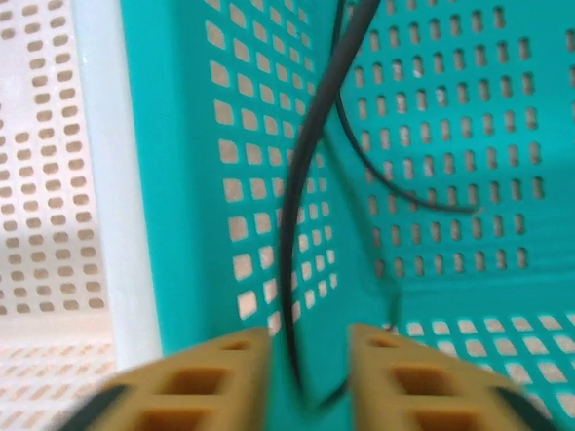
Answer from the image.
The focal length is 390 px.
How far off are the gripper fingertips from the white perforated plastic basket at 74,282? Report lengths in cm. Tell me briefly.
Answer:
17.2cm in a straight line.
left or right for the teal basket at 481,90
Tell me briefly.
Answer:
Going by the photo, right.
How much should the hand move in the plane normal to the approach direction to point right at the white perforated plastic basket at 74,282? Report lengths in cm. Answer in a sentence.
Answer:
It's 12.9cm left and 5.9cm down in the gripper's frame.
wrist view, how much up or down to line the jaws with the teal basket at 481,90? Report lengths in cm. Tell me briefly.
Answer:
4.2cm up in the wrist view.
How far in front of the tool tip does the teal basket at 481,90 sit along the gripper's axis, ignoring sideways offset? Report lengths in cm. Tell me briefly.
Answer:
Something like 10.4cm.
